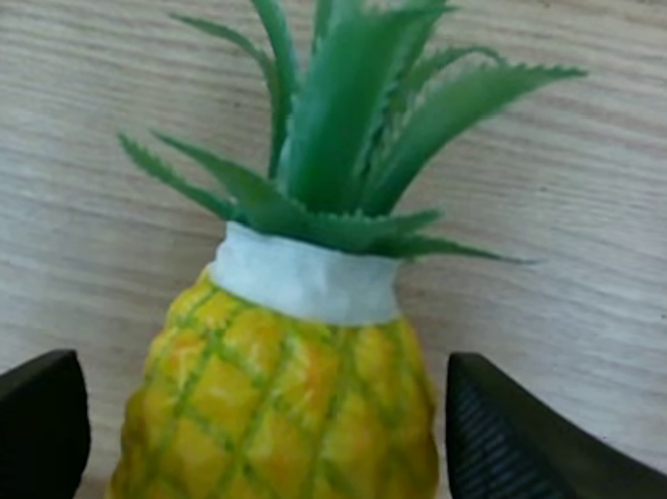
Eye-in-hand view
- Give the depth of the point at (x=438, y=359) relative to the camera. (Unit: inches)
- Approx. 6.2 in
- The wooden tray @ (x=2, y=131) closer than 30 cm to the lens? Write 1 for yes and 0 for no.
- 1
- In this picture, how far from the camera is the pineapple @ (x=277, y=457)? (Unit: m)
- Approx. 0.099 m
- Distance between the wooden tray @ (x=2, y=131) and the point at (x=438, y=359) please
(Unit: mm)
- Approx. 119 mm
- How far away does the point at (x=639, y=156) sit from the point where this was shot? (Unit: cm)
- Approx. 15.7 cm
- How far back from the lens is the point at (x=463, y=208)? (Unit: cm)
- Approx. 15.7 cm
